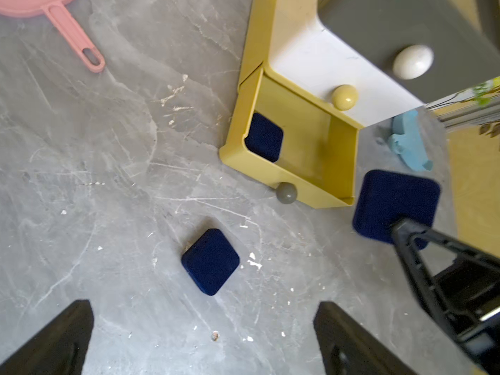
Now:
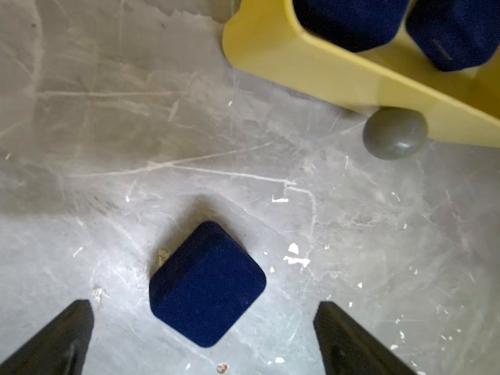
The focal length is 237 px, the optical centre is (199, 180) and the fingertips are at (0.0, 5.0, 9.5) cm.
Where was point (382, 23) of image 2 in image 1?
[273, 154]
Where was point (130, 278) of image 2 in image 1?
[171, 255]
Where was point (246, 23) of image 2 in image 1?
[229, 148]
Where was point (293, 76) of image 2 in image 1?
[245, 167]
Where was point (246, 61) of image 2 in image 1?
[227, 160]
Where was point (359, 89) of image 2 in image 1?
[271, 175]
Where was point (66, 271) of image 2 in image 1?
[143, 244]
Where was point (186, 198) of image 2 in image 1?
[201, 216]
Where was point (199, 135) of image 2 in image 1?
[208, 189]
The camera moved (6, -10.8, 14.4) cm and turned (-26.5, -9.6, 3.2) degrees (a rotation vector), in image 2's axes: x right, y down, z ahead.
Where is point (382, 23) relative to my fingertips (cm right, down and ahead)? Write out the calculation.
Match in image 1: (273, 154)
Lens distortion: small
Without the rotation = (273, 154) rotated by (26.5, 9.6, -3.2) degrees = (335, 12)
Disparity in x = 335 − 382 = -47 px
Pixels from centre = 335 − 199 = 136 px
Depth = (focal length × move right − pixels from centre × move ahead) / disparity = (237 × 6 − 136 × 14.4) / (-47) = (1422 − 1958.4) / (-47) = -536.4 / (-47) = 11.4 cm
Right of the camera ≈ 8.8 cm
Down from the camera ≈ -7.1 cm
From the fingertips = (right, down, depth) − fingertips = (8.8, -7.1, 11.4) − (0.0, 5.0, 9.5) = (8.8, -12.1, 1.9) cm
Between the fingers? no
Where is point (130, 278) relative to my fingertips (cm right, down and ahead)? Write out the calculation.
Match in image 1: (171, 255)
Lens distortion: small
Without the rotation = (171, 255) rotated by (26.5, 9.6, -3.2) degrees = (213, 143)
Disparity in y = 143 − 278 = -135 px
Pixels from centre = 143 − 180 = -37 px
Depth = (focal length × move down − pixels from centre × move ahead) / disparity = (237 × (-10.8) − (-37) × 14.4) / (-135) = (-2559.6 − (-532.8)) / (-135) = -2026.8 / (-135) = 15.0 cm
Right of the camera ≈ -4.4 cm
Down from the camera ≈ 5.8 cm
From the fingertips = (right, down, depth) − fingertips = (-4.4, 5.8, 15.0) − (0.0, 5.0, 9.5) = (-4.4, 0.8, 5.5) cm
Between the fingers? no
